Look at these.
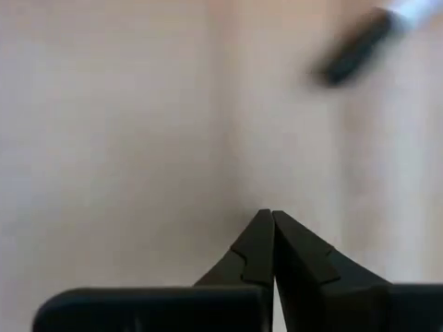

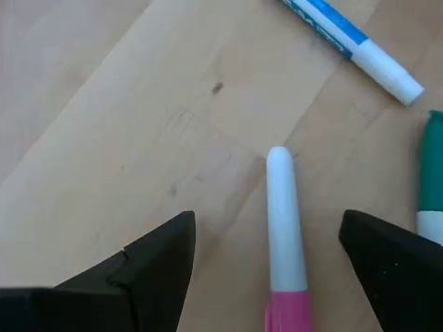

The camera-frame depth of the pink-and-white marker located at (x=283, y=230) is 8.6cm.
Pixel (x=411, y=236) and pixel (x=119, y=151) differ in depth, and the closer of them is pixel (x=411, y=236).
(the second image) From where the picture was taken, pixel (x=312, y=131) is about 9.3cm away.
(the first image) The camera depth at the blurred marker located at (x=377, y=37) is 11.7cm.
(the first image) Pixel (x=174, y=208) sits 10.3cm from the camera.
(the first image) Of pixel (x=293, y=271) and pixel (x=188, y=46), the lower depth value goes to pixel (x=293, y=271).
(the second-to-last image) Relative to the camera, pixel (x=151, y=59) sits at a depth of 9.9cm.
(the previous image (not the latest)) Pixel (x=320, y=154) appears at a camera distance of 11.6cm.
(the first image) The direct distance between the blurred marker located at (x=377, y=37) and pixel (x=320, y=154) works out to 5.3cm.
